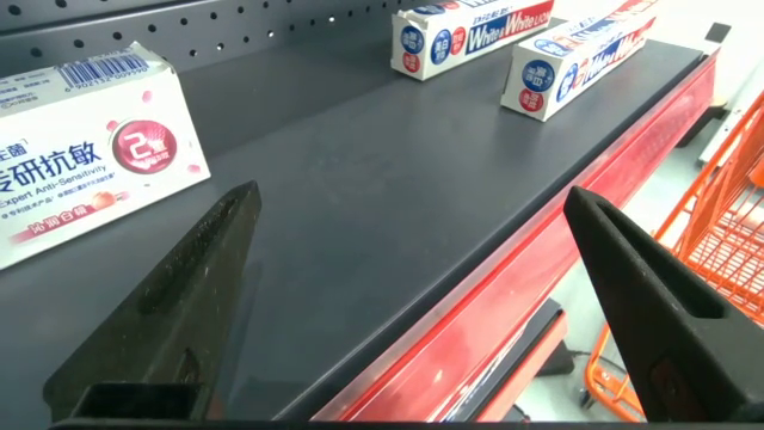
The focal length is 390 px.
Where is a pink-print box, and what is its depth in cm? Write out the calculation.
Position in the image: (84, 149)
Opposite edges: (53, 66), (106, 223)
Size in the image = √((106 − 53)² + (223 − 66)²) = 166 px
Physical size ≈ 8.2 cm
Distance from the camera = focal length × physical size / size in the image = 390 × 8.2 / 166 = 19.3 cm
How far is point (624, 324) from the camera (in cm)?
9.4
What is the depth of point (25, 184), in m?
0.172
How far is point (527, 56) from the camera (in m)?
0.262
